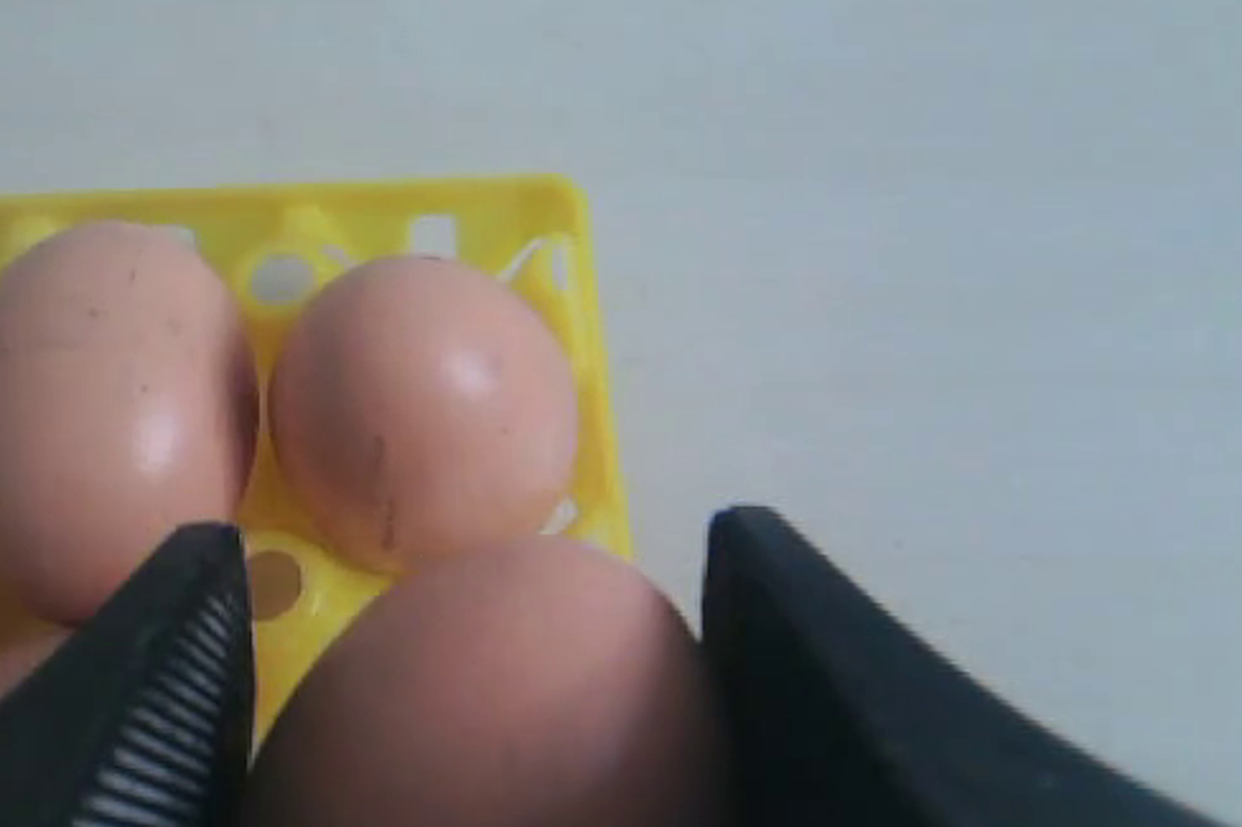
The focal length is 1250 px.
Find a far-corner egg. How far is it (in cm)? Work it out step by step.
Pixel: (423, 416)
Opposite edges: (275, 452), (568, 363)
Apparent span = sqrt((568 - 275)^2 + (452 - 363)^2) = 306 px
Actual span: about 4.1 cm
Distance = focal length * actual span / apparent span = 1250 * 4.1 / 306 = 16.7 cm
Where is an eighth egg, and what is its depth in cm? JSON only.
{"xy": [474, 744], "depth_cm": 9.4}
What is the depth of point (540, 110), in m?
0.270
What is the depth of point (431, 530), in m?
0.159
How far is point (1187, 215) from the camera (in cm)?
25.3
